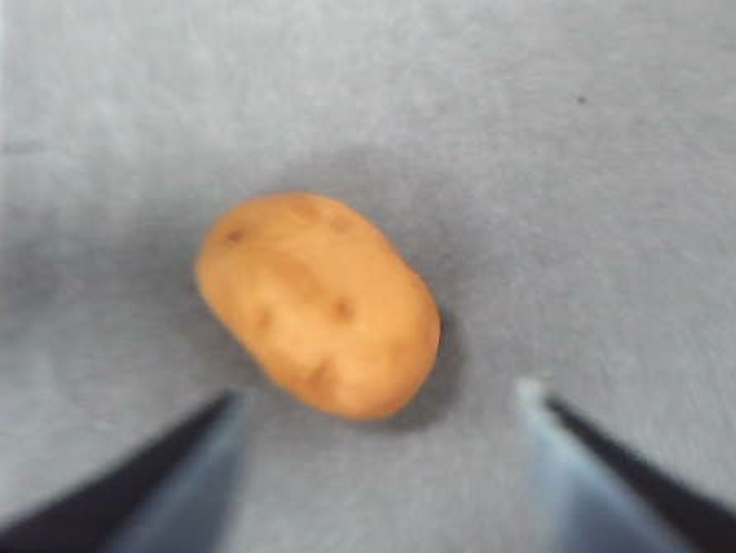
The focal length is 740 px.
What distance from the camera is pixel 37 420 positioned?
0.267 meters

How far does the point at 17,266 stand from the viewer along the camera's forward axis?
28.7 centimetres

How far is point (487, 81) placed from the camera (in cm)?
31.8

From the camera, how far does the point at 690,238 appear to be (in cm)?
29.3

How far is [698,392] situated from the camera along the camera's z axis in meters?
0.272

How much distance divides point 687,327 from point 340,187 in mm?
145

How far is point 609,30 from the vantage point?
0.328 metres

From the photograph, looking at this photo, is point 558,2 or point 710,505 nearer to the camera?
point 710,505

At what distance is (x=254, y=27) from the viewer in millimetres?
326

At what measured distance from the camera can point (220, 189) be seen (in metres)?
0.298

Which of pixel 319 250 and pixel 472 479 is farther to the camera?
pixel 472 479

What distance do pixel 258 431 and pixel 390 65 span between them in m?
0.163

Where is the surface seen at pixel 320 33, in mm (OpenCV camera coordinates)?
(-21, -106, 325)

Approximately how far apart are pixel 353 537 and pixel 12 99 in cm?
22.2

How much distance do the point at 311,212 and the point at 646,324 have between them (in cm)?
13.6

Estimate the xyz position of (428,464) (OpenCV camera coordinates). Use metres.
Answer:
(0.021, 0.066, 0.263)

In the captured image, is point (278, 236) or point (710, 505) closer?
point (710, 505)
